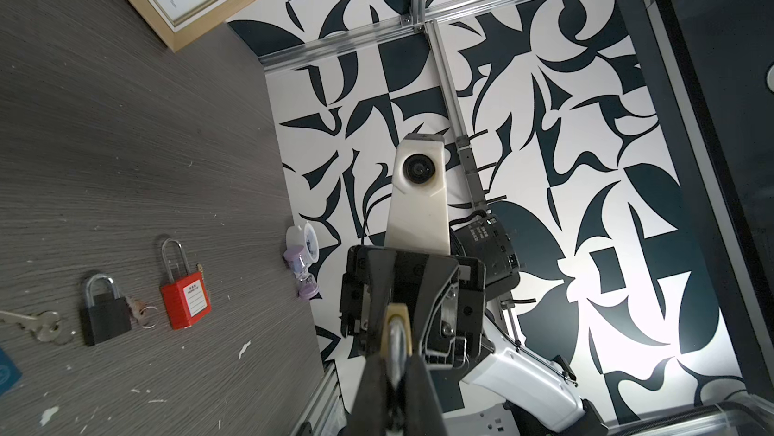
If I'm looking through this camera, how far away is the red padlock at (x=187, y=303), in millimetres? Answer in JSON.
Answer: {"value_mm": 325}
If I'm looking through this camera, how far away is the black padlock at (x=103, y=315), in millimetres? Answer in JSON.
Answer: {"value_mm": 249}
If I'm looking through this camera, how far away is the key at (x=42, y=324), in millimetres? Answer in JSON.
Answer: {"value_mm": 216}
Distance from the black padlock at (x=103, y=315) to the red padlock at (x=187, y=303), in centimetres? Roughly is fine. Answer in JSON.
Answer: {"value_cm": 8}
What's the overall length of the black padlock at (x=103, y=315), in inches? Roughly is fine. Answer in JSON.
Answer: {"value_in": 2}
